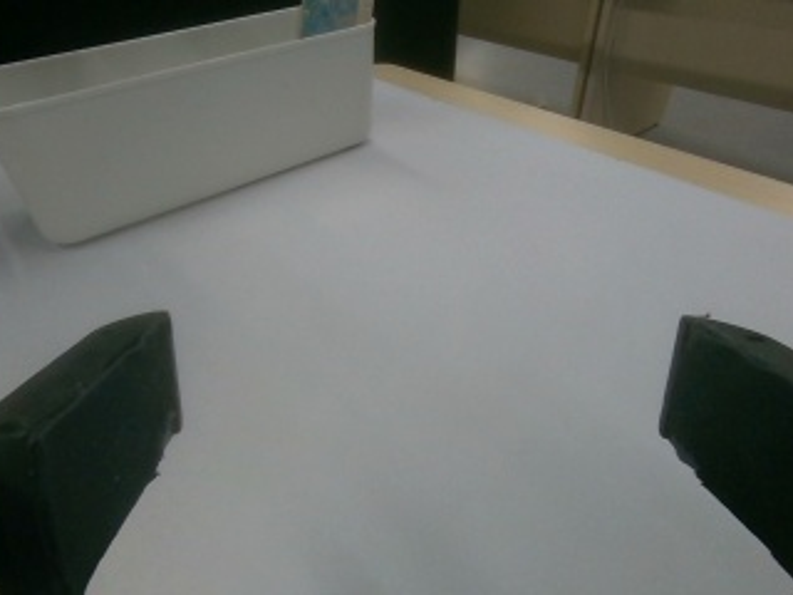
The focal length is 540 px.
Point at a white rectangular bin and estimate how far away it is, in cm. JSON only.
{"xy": [137, 125], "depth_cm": 33.5}
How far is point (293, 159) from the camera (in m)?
0.418
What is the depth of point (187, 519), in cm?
20.4
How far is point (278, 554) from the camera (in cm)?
19.2
